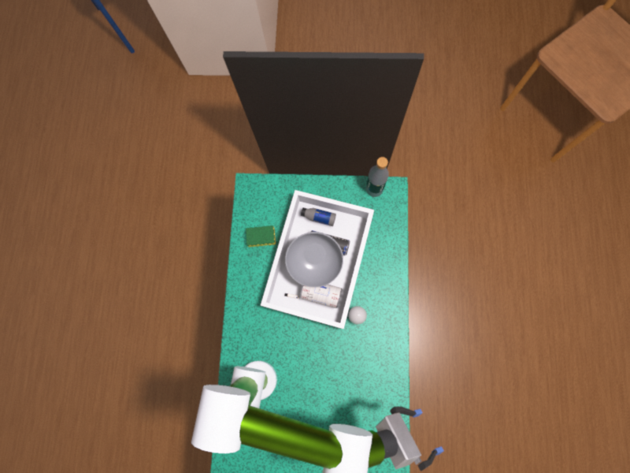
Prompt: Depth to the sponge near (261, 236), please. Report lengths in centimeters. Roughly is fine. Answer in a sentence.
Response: Seen from the camera, the sponge near (261, 236) lies at a depth of 139 cm.

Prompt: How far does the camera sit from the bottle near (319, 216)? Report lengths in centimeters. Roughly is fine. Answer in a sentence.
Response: From the lens, the bottle near (319, 216) is about 138 cm away.

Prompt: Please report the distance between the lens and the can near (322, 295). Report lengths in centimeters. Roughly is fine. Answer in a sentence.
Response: The camera sees the can near (322, 295) at a depth of 130 cm.

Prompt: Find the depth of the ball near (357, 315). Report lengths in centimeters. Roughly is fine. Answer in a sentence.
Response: Looking through the camera, the ball near (357, 315) is about 129 cm away.

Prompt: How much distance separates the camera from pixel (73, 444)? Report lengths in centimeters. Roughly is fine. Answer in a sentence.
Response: As far as I can tell, pixel (73, 444) is 203 cm from the camera.

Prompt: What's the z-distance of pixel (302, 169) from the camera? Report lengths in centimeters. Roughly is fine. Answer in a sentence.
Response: The depth of pixel (302, 169) is 219 cm.

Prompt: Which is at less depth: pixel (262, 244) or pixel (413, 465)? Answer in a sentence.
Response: Looking at pixel (262, 244) and pixel (413, 465), the camera sits closer to pixel (262, 244).

